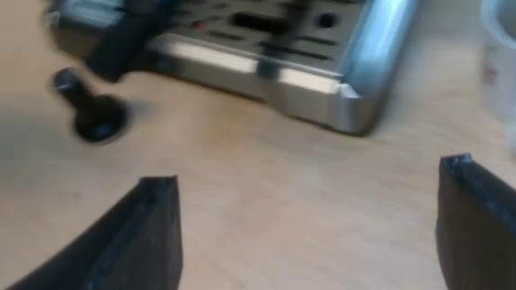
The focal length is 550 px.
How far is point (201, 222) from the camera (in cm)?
43.2
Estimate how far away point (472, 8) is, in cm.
51.6
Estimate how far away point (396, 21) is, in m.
0.461
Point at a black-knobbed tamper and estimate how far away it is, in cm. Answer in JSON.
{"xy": [90, 108], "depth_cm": 47.2}
